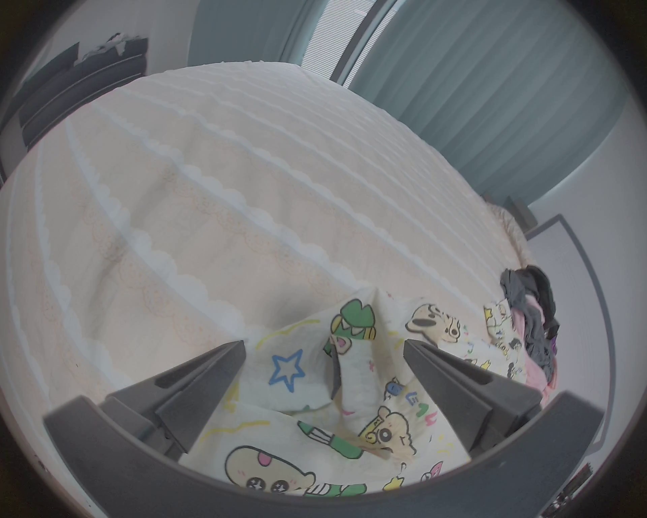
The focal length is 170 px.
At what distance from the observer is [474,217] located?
45.9cm

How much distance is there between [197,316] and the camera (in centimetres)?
8.9

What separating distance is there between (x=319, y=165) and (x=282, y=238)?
133 mm

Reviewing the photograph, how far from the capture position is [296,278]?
129 mm

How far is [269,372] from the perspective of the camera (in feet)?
0.296

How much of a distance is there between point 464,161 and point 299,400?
1.548 m

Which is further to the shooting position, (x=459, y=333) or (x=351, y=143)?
(x=351, y=143)

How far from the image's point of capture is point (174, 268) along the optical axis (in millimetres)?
95

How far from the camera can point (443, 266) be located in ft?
0.746

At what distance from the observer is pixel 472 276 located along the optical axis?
262 millimetres

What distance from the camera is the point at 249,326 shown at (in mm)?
99

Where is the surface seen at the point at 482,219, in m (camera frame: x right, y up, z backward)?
(0.619, 0.157, -0.522)

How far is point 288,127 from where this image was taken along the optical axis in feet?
0.766

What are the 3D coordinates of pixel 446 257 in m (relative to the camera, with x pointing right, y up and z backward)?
(0.197, 0.002, -0.243)

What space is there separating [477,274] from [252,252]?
39.3cm

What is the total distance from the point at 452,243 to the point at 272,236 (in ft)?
1.034

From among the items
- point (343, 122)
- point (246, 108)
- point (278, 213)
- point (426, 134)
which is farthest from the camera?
point (426, 134)

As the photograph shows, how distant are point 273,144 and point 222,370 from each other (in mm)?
238

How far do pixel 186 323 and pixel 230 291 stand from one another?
0.111 ft

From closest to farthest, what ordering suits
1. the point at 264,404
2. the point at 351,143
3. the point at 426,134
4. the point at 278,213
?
the point at 264,404 → the point at 278,213 → the point at 351,143 → the point at 426,134

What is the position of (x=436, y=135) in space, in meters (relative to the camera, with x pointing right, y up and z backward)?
(0.773, 0.836, -0.896)

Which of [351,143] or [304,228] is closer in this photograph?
[304,228]

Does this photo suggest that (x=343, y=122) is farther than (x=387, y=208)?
Yes
